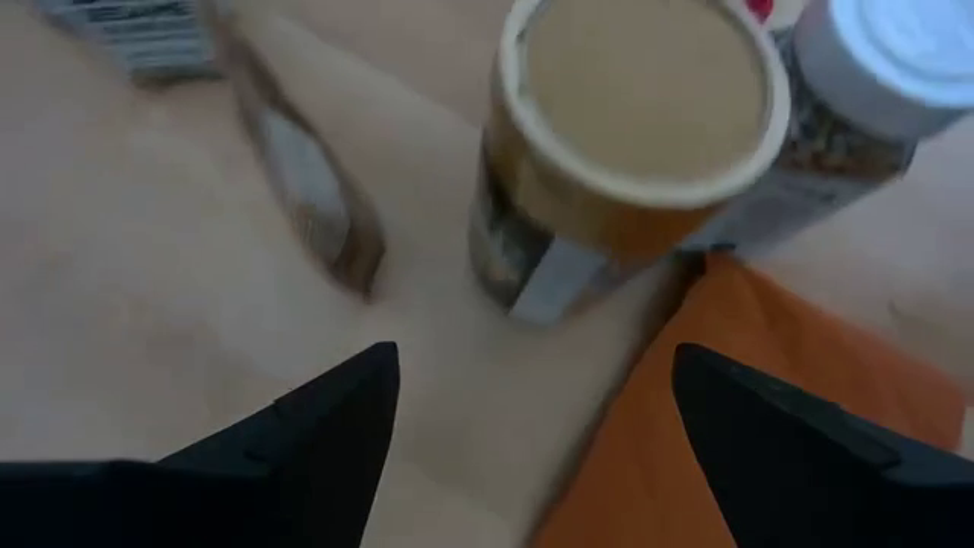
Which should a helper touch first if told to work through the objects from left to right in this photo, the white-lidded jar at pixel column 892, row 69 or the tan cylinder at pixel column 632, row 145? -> the tan cylinder
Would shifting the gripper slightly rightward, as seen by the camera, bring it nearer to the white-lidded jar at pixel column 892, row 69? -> yes
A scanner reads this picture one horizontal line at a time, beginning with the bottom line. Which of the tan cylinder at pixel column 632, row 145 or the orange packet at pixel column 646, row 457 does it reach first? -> the orange packet
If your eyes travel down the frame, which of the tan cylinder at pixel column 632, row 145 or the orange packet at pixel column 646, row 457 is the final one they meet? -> the orange packet
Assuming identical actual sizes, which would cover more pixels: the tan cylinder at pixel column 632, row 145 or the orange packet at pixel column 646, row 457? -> the tan cylinder
